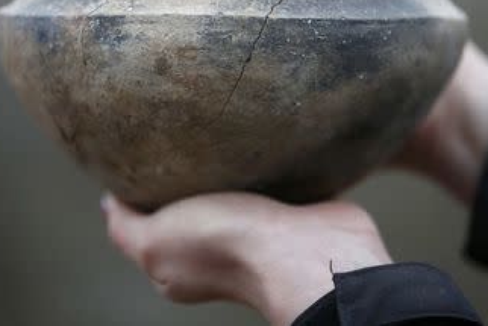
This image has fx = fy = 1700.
- Estimate the camera's range to the clay pot seen at (x=229, y=58).
- roughly 73.6 centimeters
